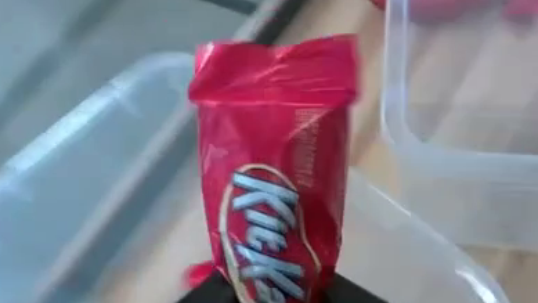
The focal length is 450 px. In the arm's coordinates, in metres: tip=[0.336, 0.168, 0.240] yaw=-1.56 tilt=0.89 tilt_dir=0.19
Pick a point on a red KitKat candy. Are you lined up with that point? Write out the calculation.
Red KitKat candy: at (273, 233)
Spot straight below the gripper: (278, 287)
Gap right in the picture ~ 0.003 m
Gap up in the picture ~ 0.000 m
Picture right, in the arm's axes = (cos(yaw), sin(yaw)) = (cos(-1.56), sin(-1.56)) = (0.011, -1.000)
Picture up, in the arm's axes = (-sin(yaw), cos(yaw)) = (1.000, 0.011)
Move = gap right * picture right + gap up * picture up = 0.003 * (0.011, -1.000) + 0.000 * (1.000, 0.011) = (0.000, -0.003) m
Goal = tip + move = (0.336, 0.168) + (0.000, -0.003) = (0.336, 0.165) m
Distance to move = sqrt(0.000**2 + (-0.003)**2) = 0.003 m
Lined up (within 0.02 m)? 0.003 < 0.02, so yes
